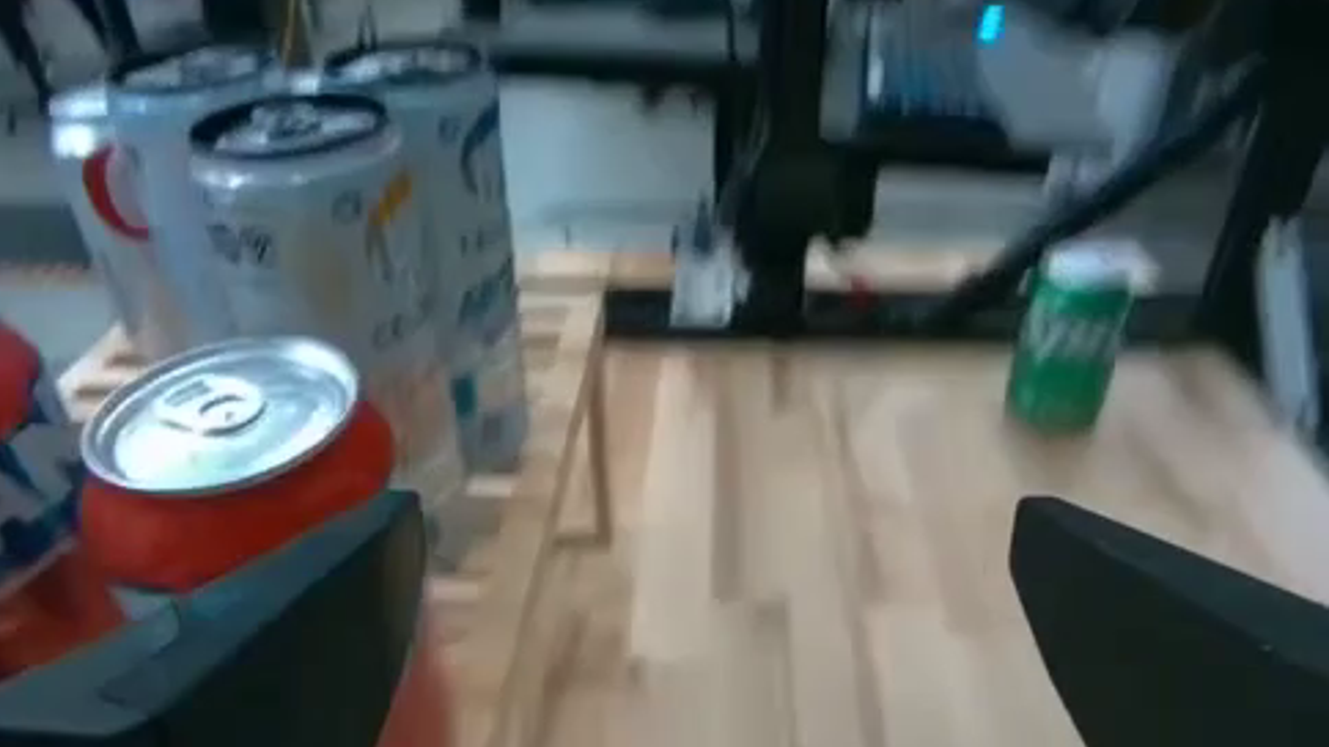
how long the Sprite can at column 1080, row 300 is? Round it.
Approximately 5 inches

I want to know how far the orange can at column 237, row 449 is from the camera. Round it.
Approximately 7 inches

